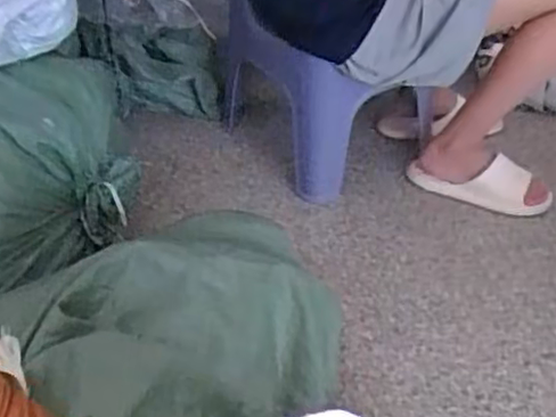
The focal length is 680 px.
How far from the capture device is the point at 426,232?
1.35 m

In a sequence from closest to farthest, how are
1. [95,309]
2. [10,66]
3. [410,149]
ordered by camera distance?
[95,309] → [10,66] → [410,149]

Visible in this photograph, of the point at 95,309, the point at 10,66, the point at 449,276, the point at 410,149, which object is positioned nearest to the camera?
the point at 95,309

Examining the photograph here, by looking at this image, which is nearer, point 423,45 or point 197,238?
point 197,238

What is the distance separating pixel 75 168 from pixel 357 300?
53.6 cm

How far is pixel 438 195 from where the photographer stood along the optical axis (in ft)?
4.70

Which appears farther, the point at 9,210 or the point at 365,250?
the point at 365,250

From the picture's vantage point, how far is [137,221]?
4.618 feet

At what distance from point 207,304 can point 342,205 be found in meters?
0.58

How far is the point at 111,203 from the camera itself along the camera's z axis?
1157 millimetres

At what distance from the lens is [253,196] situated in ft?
4.75

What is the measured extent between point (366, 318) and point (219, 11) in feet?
2.97

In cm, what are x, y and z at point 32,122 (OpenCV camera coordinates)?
(-41.6, -14.6, 111.8)

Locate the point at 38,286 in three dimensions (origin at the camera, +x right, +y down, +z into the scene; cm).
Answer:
(-34.1, 11.1, 95.0)

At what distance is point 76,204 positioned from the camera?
1118 mm

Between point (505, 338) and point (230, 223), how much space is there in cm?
48.4

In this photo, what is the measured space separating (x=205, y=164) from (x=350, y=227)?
0.36 m

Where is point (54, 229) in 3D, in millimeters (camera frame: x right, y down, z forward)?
(-358, 34, 1065)

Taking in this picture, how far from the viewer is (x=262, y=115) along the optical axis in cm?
158.9

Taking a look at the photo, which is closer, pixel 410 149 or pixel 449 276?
pixel 449 276

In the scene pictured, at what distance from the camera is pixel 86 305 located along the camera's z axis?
830mm

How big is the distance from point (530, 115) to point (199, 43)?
0.79 meters

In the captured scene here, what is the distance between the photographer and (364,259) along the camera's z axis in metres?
1.30
